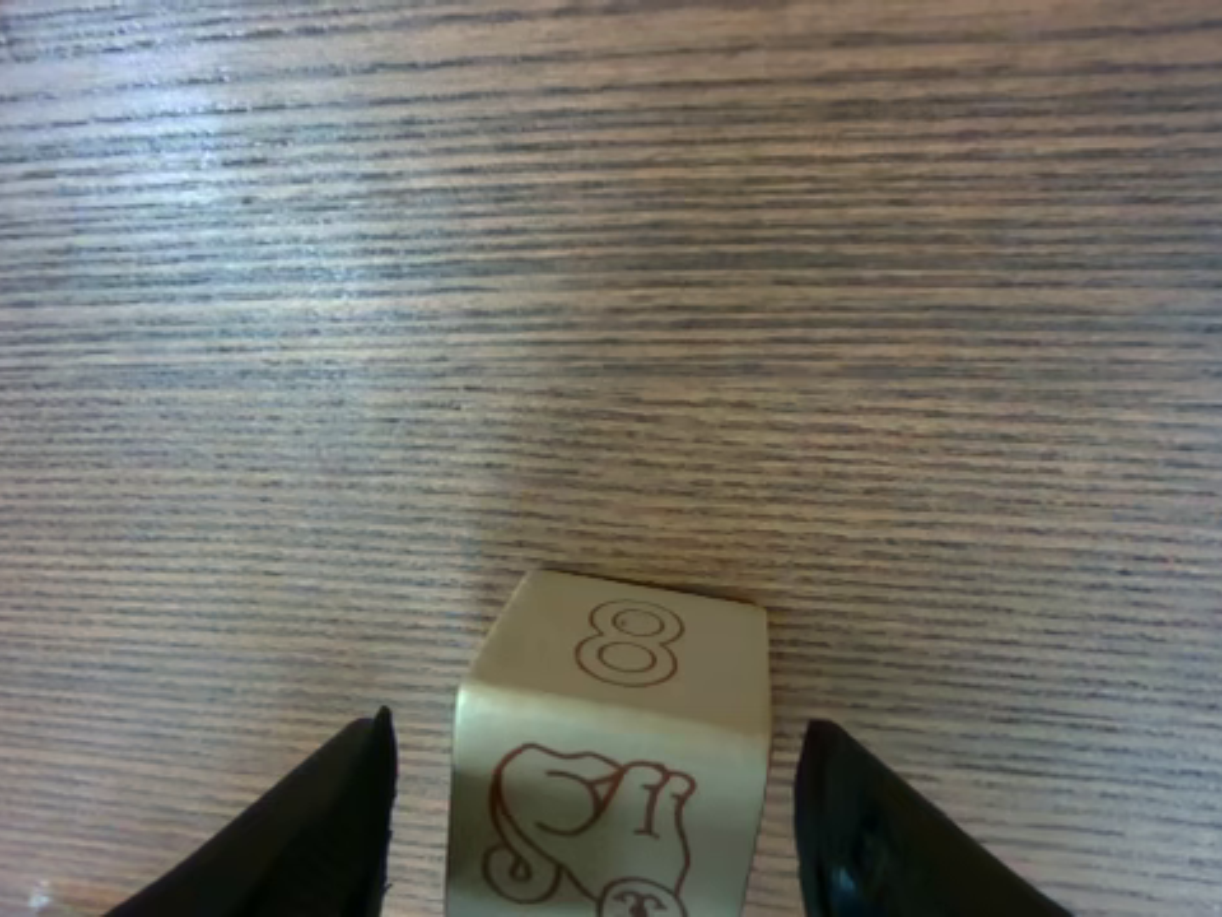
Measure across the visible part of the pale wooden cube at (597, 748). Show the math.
Real span ≈ 3.0 cm
Edge pixels: (454, 741), (769, 758)
Span in the image = √((769 − 454)² + (758 − 741)²) = 315 px
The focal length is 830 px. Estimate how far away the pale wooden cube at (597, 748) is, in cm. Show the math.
Distance = focal length × real span ÷ span in the image = 830 × 3.0 ÷ 315 = 7.9 cm
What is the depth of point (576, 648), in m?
0.087
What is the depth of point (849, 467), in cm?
9.6
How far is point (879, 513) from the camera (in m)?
0.097
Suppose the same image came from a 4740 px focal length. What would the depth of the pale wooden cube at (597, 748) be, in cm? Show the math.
Distance = focal length × real span ÷ span in the image = 4740 × 3.0 ÷ 315 = 45.1 cm
